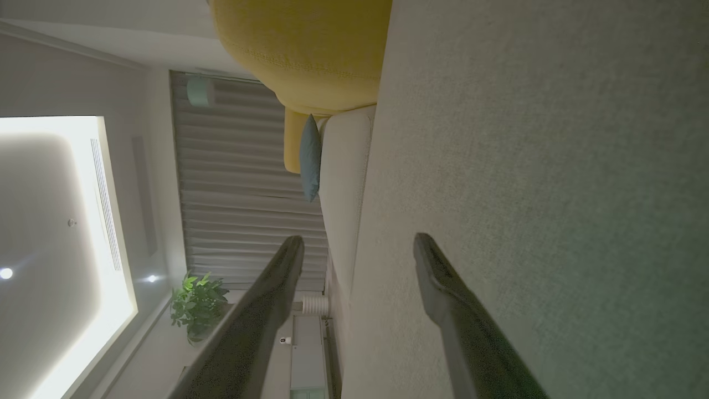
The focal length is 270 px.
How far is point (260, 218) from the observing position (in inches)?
152.41

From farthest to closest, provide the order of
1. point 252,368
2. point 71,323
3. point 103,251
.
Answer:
1. point 103,251
2. point 71,323
3. point 252,368

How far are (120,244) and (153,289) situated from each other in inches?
38.99

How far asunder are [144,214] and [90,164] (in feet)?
2.998

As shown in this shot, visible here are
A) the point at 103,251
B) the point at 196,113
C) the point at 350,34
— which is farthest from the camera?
the point at 196,113

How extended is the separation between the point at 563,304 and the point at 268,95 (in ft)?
12.412

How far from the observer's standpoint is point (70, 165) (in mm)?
2377

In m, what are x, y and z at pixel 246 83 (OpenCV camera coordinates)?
(-1.316, -1.676, 3.281)

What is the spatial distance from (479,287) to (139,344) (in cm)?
410.0

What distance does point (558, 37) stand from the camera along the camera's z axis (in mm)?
117

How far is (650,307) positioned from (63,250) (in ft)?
12.103

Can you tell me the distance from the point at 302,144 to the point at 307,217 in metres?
2.145

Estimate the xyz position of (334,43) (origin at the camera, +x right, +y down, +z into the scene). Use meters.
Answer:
(-0.037, -0.324, 0.492)

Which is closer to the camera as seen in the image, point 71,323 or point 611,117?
point 611,117

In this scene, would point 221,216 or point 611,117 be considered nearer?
point 611,117

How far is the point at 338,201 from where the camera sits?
0.813 meters

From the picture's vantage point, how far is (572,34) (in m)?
0.111

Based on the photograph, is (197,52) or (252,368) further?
(197,52)

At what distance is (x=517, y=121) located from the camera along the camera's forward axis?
138 mm

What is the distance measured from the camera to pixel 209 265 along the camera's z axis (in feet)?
13.187

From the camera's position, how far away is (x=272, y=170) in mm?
3682

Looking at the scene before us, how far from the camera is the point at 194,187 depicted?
11.892ft

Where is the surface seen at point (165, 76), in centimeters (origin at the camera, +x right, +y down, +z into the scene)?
(-221.1, -169.7, 312.1)
